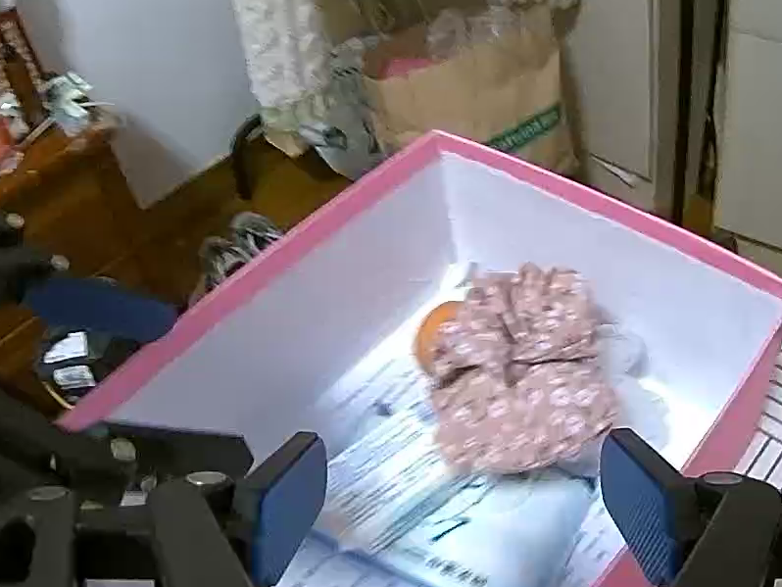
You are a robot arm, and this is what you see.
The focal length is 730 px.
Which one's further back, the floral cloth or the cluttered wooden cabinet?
The cluttered wooden cabinet
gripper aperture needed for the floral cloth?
7.8 cm
